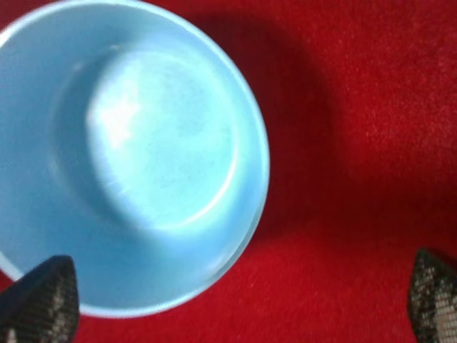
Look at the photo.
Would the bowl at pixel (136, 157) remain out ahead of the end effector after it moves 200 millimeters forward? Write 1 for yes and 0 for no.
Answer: 0
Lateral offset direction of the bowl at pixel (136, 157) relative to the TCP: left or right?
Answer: Left.
